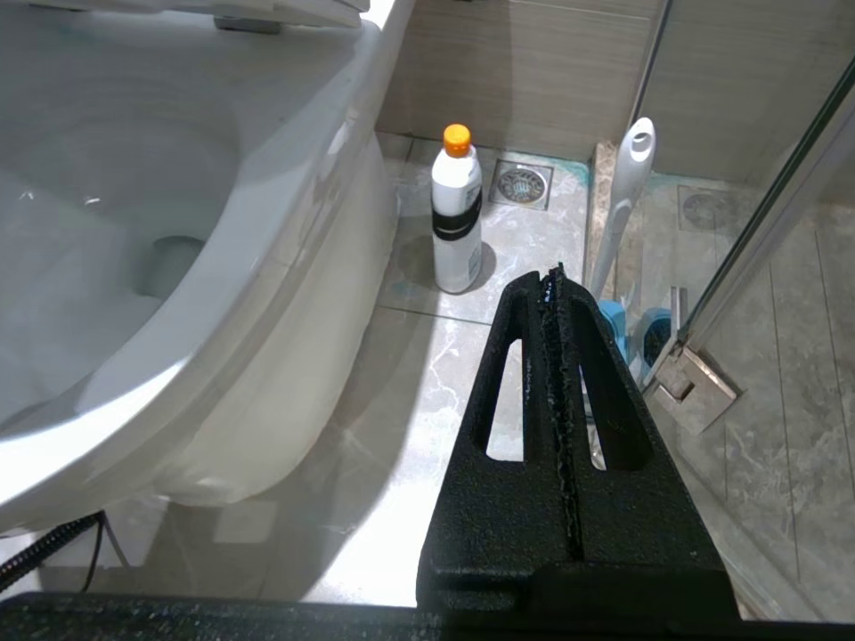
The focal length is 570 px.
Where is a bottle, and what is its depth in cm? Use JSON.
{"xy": [457, 214], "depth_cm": 68.2}
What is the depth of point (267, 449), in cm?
64.7
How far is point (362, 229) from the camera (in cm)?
73.0
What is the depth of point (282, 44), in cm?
49.8
